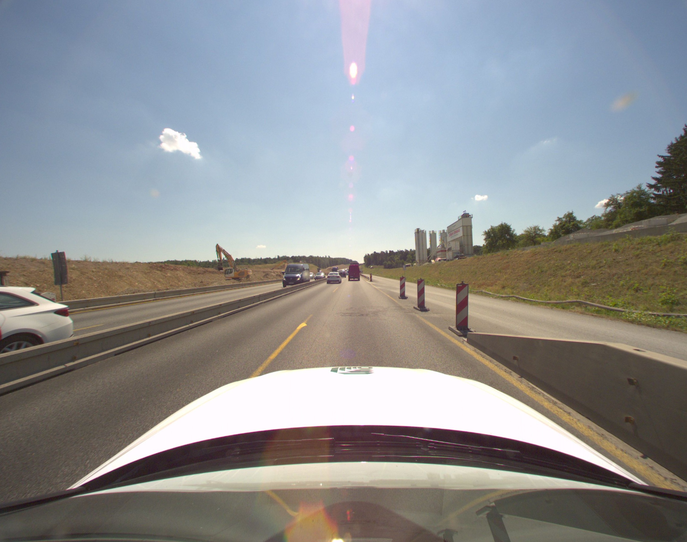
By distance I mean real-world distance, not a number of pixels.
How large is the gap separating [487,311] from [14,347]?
11.6 meters

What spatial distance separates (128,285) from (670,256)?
193 ft

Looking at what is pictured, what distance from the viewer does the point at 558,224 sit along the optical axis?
6791 cm

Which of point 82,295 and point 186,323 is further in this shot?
point 186,323

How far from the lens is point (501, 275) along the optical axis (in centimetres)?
2230

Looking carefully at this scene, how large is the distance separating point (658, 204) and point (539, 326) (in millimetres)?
71438

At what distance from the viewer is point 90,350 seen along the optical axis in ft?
14.7

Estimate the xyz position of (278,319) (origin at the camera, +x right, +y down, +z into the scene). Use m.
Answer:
(-2.25, 1.61, 8.31)

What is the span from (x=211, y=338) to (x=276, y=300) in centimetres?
802

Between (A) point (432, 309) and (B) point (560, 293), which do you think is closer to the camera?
(A) point (432, 309)

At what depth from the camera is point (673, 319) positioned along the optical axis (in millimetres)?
7173

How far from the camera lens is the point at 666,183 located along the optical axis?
161 ft

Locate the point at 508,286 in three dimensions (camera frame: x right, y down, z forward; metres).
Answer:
(11.81, 1.25, 18.91)

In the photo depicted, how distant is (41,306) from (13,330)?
20.8 inches

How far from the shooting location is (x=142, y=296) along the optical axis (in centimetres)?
1421

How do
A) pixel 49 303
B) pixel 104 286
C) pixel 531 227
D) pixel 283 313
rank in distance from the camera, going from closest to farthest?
pixel 49 303, pixel 283 313, pixel 104 286, pixel 531 227

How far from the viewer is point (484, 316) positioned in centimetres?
843

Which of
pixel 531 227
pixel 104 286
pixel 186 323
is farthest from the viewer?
pixel 531 227

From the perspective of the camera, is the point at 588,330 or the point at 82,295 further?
the point at 588,330

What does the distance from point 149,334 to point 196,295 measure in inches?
565

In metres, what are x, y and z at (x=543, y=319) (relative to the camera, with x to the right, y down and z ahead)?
(5.95, 1.52, 7.84)

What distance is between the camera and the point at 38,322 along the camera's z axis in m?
4.17

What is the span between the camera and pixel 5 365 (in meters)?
3.39
